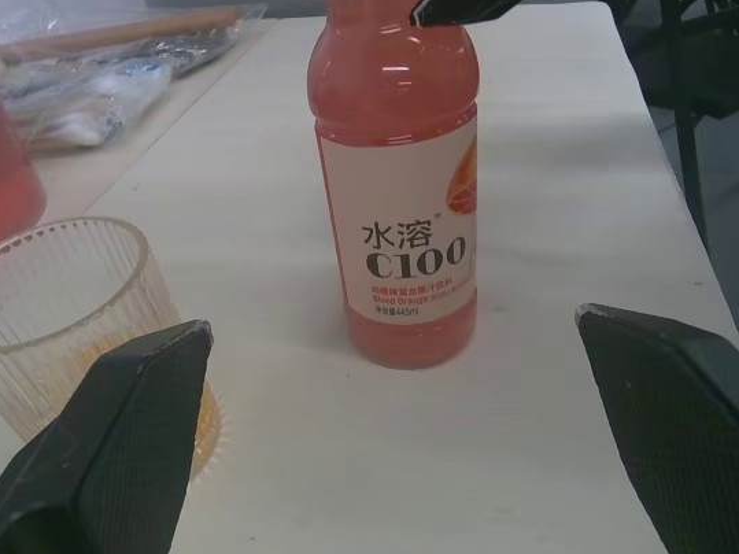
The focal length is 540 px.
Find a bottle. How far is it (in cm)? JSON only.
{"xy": [392, 85], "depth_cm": 16.5}
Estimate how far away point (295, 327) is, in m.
0.27
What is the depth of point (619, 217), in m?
0.30
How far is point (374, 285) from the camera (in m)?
0.21
